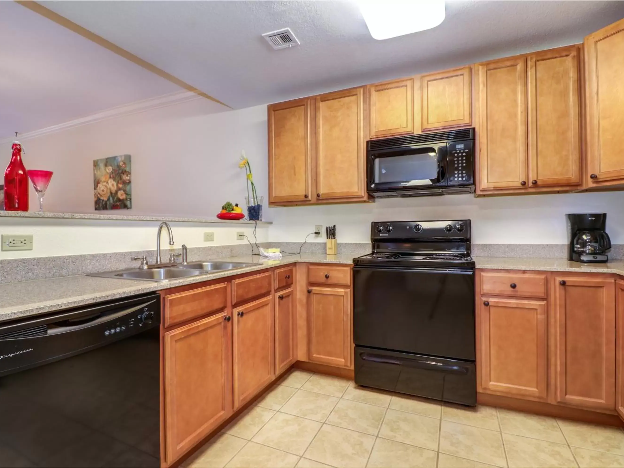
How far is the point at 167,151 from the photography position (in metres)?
3.61

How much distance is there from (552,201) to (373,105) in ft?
4.85

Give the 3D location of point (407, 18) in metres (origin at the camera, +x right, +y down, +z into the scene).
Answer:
(0.51, -1.15, 1.67)

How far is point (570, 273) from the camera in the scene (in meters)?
1.82

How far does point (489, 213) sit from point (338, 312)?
139cm

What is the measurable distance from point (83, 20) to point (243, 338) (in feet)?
6.73

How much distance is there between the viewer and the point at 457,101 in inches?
86.6

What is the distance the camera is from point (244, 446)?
5.37ft

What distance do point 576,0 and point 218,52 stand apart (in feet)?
7.03

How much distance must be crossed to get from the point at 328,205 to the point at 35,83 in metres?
3.22

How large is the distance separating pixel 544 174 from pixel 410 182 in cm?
82

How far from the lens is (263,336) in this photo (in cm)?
206

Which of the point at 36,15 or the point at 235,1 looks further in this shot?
the point at 36,15

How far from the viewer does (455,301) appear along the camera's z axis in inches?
77.7

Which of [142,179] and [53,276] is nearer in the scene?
[53,276]

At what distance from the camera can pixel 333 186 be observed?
2.54m

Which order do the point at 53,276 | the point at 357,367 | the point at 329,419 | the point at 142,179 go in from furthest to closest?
the point at 142,179, the point at 357,367, the point at 329,419, the point at 53,276

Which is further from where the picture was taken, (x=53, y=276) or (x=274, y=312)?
(x=274, y=312)

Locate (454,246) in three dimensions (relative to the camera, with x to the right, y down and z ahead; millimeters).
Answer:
(1071, 97, 2368)

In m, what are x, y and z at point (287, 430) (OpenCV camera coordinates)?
(-0.14, 1.11, 1.76)

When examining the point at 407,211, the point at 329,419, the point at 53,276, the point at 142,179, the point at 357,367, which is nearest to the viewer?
the point at 53,276

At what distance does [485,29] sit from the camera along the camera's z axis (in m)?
1.98

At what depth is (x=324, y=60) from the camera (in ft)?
7.57
